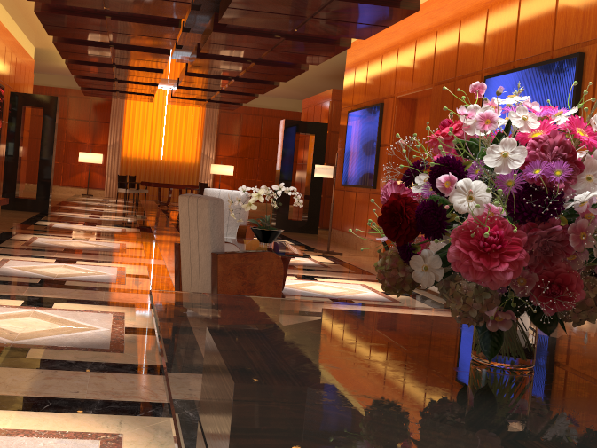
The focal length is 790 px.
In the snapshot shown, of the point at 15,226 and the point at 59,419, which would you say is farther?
the point at 15,226

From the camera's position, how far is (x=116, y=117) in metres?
27.6

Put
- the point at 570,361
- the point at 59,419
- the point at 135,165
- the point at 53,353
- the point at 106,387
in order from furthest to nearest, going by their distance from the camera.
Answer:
the point at 135,165, the point at 53,353, the point at 106,387, the point at 59,419, the point at 570,361

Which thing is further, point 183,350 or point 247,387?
point 183,350

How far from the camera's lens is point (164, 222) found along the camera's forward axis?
1705 centimetres

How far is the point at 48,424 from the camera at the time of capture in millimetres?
3315

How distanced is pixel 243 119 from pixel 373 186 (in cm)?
1602

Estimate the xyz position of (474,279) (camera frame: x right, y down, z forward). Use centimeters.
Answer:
(34, 11, 159)

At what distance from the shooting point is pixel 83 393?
3814 mm

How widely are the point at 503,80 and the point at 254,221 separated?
3464mm

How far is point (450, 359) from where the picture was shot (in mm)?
1861

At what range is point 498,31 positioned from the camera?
30.7 feet

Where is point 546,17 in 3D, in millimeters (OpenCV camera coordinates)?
(2573, -2151, 8318)

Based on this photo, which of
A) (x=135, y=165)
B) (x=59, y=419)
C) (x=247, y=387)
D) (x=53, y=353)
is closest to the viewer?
(x=247, y=387)

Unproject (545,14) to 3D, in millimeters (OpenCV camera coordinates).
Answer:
(2572, -2186, 8343)

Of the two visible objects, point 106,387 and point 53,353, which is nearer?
point 106,387

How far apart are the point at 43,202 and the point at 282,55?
637cm

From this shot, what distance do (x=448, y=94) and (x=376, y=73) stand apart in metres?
3.35

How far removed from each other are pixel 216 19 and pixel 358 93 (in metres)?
3.94

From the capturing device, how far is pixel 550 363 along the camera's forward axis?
194cm

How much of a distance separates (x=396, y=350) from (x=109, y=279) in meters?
6.15

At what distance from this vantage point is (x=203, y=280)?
5.75 metres

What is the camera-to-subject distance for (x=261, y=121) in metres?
28.9
